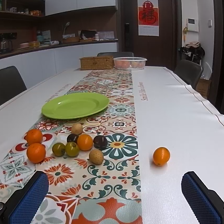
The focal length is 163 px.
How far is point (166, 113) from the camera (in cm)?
47.0
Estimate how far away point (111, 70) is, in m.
1.155
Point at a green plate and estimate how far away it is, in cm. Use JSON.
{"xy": [76, 105], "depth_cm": 53.5}
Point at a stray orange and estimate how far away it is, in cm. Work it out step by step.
Location: (161, 156)
Edge pixels: (156, 165), (165, 147)
Span in the image = sqrt((165 - 156)^2 + (165 - 147)^2) = 20 px
Actual span: about 3.5 cm
Distance = focal length * actual span / span in the image = 163 * 3.5 / 20 = 28.5 cm
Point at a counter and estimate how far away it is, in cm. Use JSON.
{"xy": [192, 127], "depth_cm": 39.3}
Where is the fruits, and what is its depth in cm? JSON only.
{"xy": [71, 144], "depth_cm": 30.2}
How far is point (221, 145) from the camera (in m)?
0.317
